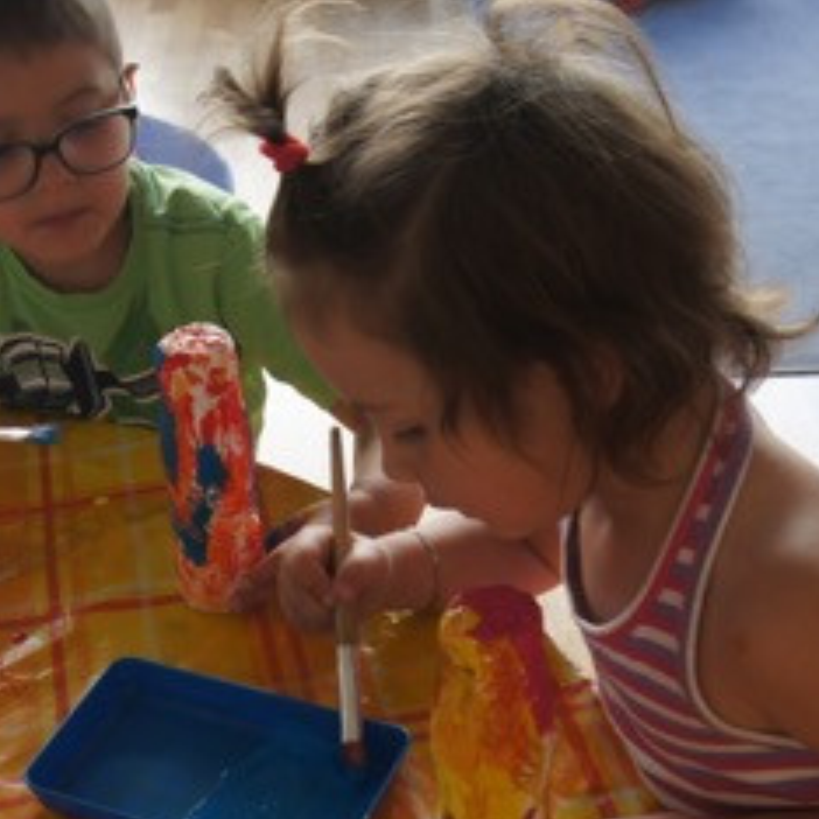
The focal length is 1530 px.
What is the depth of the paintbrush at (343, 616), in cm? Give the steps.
Opposite edges: (334, 424), (354, 762)
Physical span across the line of sight: about 18.0 cm
Span in the image = sqrt((354 - 334)^2 + (762 - 424)^2) = 339 px
Distance = focal length * physical span / span in the image = 1530 * 18.0 / 339 = 81.2 cm
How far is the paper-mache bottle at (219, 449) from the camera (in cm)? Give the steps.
Opposite edges: (193, 323), (226, 612)
Physical span across the line of sight: about 17.4 cm
Span in the image = sqrt((226 - 193)^2 + (612 - 323)^2) = 291 px
Distance = focal length * physical span / span in the image = 1530 * 17.4 / 291 = 91.5 cm
